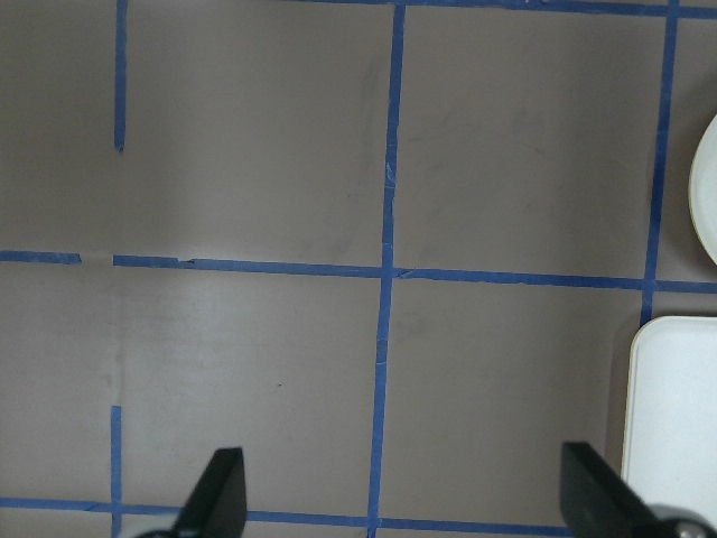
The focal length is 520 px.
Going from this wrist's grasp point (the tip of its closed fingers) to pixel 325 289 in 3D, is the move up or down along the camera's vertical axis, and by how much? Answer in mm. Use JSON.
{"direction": "up", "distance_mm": 39}

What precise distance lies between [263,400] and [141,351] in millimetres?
122

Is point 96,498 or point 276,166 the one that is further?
point 96,498

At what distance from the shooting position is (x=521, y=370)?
0.480 meters

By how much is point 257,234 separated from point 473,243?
0.641ft

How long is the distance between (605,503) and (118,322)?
45.8cm

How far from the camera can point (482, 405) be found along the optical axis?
0.484 meters

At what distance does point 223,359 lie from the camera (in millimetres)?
483

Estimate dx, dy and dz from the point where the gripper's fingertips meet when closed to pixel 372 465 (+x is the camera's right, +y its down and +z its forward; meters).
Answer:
(-0.001, 0.128, 0.331)

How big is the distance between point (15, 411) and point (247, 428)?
0.222 m

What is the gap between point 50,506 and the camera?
50.0cm

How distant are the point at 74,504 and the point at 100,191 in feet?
0.990

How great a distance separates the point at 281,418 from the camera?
488mm

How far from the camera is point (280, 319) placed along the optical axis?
479 millimetres

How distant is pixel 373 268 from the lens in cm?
47.3

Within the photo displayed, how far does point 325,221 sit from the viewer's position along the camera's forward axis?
47.0cm

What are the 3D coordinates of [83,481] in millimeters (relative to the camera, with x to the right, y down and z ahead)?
(-265, 203, 496)

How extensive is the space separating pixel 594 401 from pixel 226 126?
418mm

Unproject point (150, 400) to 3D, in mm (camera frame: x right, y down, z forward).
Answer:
(-197, 123, 488)

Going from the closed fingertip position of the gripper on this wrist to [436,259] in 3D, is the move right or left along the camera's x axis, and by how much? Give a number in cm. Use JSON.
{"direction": "right", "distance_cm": 5.7}

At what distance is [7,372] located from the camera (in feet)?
1.601

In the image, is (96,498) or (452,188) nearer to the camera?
(452,188)

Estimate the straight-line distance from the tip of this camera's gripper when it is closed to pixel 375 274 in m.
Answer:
0.318

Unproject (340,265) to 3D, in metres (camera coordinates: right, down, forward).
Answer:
(-0.019, -0.004, 0.474)

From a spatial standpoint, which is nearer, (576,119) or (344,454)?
(576,119)
